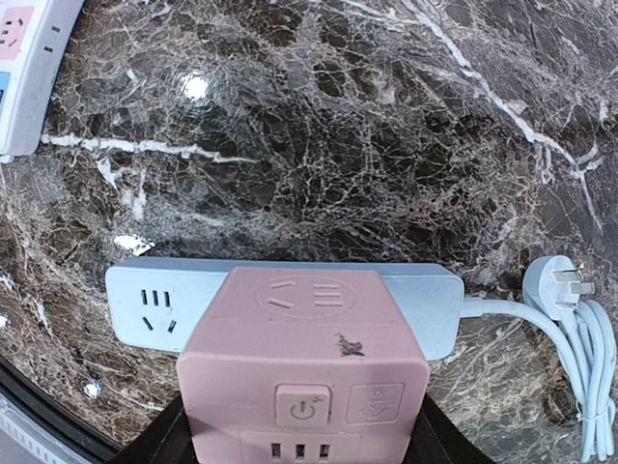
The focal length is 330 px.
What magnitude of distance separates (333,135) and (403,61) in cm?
5.3

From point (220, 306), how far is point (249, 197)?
0.261 feet

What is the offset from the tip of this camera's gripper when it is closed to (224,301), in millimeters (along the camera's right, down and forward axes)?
(-23, -31, 3)

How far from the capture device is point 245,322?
8.4 cm

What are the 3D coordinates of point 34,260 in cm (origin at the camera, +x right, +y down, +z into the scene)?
(-18.3, 1.9, 17.7)

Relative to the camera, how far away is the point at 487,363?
172 millimetres

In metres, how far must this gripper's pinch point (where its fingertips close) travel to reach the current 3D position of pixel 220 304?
0.039

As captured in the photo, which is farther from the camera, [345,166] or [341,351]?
[345,166]

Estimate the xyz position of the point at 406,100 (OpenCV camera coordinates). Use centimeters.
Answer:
(5.2, -6.5, 14.9)

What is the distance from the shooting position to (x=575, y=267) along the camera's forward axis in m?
0.158

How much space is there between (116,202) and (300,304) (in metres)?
0.130

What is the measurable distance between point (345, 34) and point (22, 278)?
262mm

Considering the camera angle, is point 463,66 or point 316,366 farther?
point 463,66

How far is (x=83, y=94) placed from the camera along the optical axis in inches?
6.11

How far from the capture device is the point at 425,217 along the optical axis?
6.25 inches

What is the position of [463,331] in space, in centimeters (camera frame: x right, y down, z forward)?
(9.3, 5.6, 16.9)

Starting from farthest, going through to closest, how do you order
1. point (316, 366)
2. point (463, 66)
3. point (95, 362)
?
point (95, 362)
point (463, 66)
point (316, 366)

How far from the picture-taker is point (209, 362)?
0.069 m

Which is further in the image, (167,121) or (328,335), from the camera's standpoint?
(167,121)

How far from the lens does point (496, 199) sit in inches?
6.09

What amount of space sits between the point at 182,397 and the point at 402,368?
53 mm

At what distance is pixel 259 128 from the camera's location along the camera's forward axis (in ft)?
0.509

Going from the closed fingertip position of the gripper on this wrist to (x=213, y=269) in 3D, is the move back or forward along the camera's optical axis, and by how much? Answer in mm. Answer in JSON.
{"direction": "forward", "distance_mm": 50}

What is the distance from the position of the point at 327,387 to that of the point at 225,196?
115 millimetres

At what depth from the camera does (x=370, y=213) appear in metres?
0.160

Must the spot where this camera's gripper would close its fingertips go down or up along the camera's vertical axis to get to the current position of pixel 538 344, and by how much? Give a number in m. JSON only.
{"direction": "down", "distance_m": 0.021}

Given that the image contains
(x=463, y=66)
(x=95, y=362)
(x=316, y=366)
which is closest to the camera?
(x=316, y=366)
